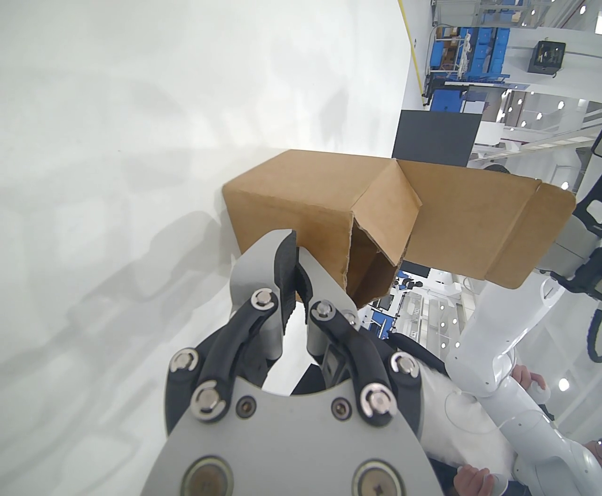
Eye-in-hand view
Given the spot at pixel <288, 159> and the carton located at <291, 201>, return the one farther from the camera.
spot at pixel <288, 159>
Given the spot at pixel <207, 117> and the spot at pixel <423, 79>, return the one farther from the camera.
spot at pixel <423, 79>
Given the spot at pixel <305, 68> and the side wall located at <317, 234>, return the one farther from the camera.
spot at pixel <305, 68>
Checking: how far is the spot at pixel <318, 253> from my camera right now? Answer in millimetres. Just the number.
119
